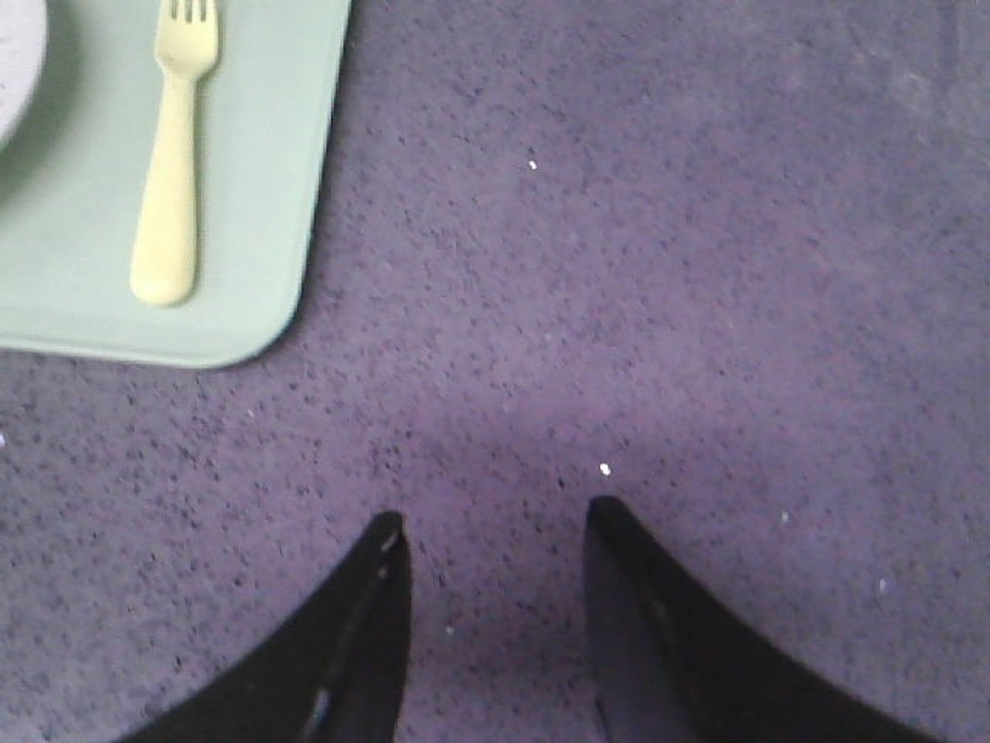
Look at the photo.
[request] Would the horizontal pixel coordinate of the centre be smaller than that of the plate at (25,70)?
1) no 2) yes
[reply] 1) no
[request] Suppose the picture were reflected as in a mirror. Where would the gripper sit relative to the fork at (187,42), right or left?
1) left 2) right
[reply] 1) left
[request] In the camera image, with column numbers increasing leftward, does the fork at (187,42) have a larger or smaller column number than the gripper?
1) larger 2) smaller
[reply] 1) larger
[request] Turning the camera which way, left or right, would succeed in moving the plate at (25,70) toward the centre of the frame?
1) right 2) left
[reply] 2) left
